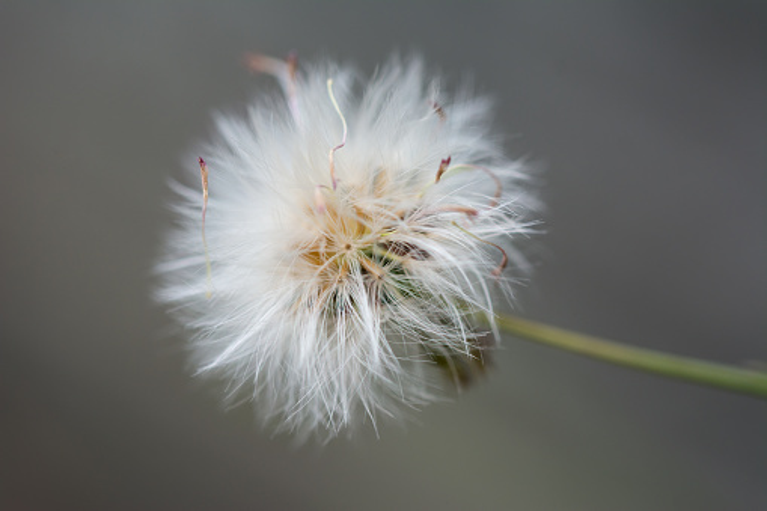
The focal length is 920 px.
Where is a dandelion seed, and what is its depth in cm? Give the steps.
Location: (347, 246)
Edge pixels: (253, 400), (434, 86)
Apparent span = sqrt((434 - 253)^2 + (400 - 86)^2) = 362 px
Actual span ≈ 2.3 cm
Depth = focal length * actual span / apparent span = 920 * 2.3 / 362 = 5.8 cm
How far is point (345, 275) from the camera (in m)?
0.057
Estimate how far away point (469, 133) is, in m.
0.062
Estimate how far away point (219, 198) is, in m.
0.062
